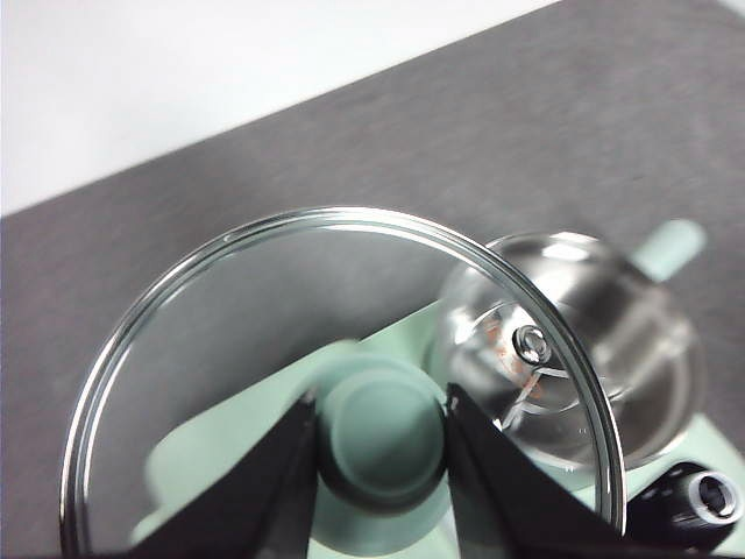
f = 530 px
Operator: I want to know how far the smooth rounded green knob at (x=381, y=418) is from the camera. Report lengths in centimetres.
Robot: Looks like 10.7cm.
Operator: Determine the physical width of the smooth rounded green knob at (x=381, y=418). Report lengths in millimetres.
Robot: About 24mm across.
